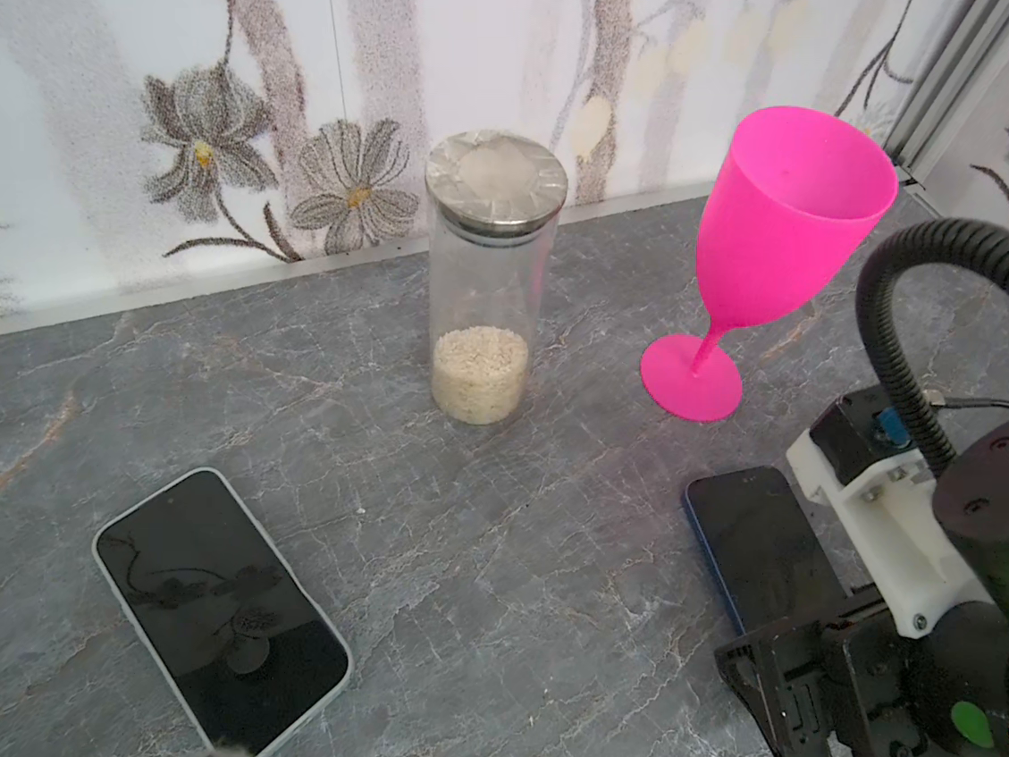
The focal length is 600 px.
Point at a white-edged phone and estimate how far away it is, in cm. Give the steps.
Position in the image: (223, 609)
Edges: (146, 498), (299, 727)
Size in the image = √((299 − 146)² + (727 − 498)²) = 275 px
Real size ≈ 15.0 cm
Distance = focal length × real size / size in the image = 600 × 15.0 / 275 = 32.7 cm
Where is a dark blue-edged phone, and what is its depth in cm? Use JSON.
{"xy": [757, 544], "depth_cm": 36.1}
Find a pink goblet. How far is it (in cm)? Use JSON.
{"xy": [779, 238], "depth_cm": 28.9}
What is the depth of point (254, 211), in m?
0.451
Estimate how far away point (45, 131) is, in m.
0.365
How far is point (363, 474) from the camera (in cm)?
37.1
